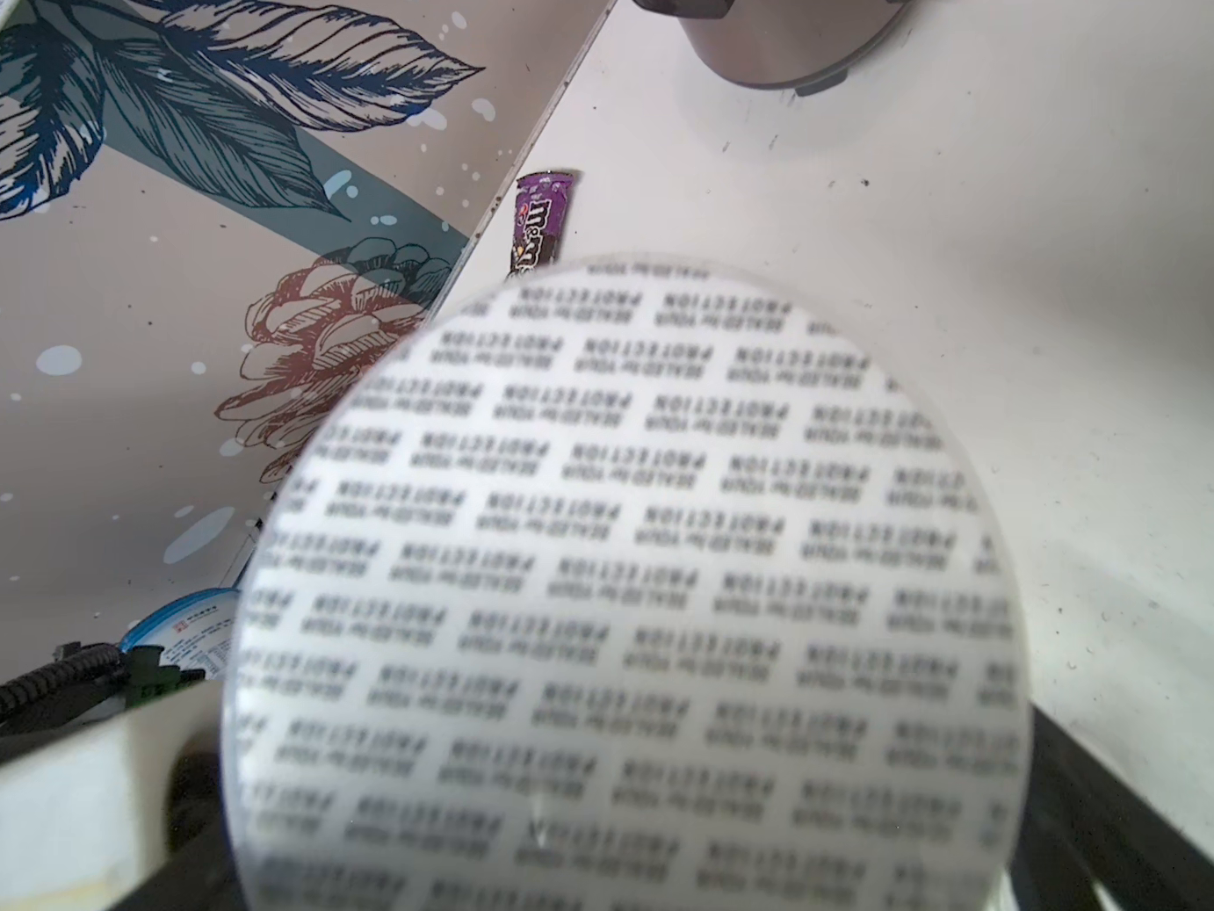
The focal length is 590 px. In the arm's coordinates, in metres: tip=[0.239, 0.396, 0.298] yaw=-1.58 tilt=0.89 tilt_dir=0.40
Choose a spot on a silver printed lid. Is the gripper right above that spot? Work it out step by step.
Silver printed lid: pixel (627, 664)
Going straight down, the gripper lands at: (694, 722)
Offset right in the picture ≈ 0.011 m (measured in the arm's xy plane; from this camera angle, the point appears left of the landing spot)
Offset up in the picture ≈ 0.011 m
Picture right, in the arm's axes = (cos(yaw), sin(yaw)) = (cos(-1.58), sin(-1.58)) = (-0.009, -1.000)
Picture up, in the arm's axes = (-sin(yaw), cos(yaw)) = (1.000, -0.009)
Move = offset right × picture right + offset up × picture up = 0.011 × (-0.009, -1.000) + 0.011 × (1.000, -0.009) = (0.011, -0.011) m
Goal = tip + move = (0.239, 0.396) + (0.011, -0.011) = (0.250, 0.385) m
Length of the move = √(0.011² + (-0.011)²) = 0.016 m
Lined up (within 0.02 m)? 0.016 < 0.02, so yes
